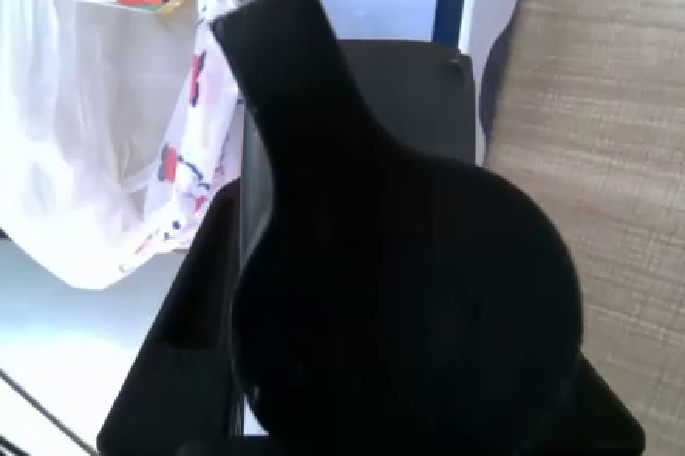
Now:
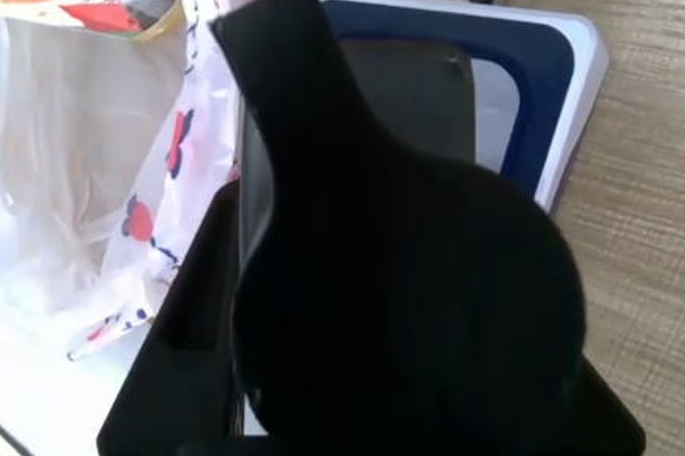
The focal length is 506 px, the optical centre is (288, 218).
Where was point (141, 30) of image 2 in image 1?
[162, 2]
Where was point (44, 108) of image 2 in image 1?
[88, 80]
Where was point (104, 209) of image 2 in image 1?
[142, 164]
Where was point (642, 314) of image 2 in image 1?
[574, 174]
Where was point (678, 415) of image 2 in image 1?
[609, 254]
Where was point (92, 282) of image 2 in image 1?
[135, 225]
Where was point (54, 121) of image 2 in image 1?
[97, 90]
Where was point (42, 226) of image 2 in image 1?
[92, 176]
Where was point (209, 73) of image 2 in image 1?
hidden
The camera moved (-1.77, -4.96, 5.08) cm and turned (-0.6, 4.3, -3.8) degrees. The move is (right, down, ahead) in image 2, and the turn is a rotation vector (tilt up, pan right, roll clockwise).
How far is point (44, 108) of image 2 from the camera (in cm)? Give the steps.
Same point in image 1: (88, 80)
Lens distortion: small
Corrected for the turn = (88, 80) rotated by (0.6, -4.3, 3.8) degrees = (52, 55)
Shift in y = 55 − 108 = -53 px
Pixels from centre = 55 − 218 = -163 px
Depth = (focal length × move down − pixels from centre × move ahead) ÷ shift = (506 × (-4.96) − (-163) × 5.08) ÷ (-53) = (-2509.76 − (-828.04)) ÷ (-53) = -1681.72 ÷ (-53) = 31.7 cm
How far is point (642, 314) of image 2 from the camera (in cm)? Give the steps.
Same point in image 1: (574, 174)
Lens distortion: small
Corrected for the turn = (574, 174) rotated by (0.6, -4.3, 3.8) degrees = (528, 188)
Shift in y = 188 − 314 = -126 px
Pixels from centre = 188 − 218 = -30 px
Depth = (focal length × move down − pixels from centre × move ahead) ÷ shift = (506 × (-4.96) − (-30) × 5.08) ÷ (-126) = (-2509.76 − (-152.4)) ÷ (-126) = -2357.36 ÷ (-126) = 18.7 cm
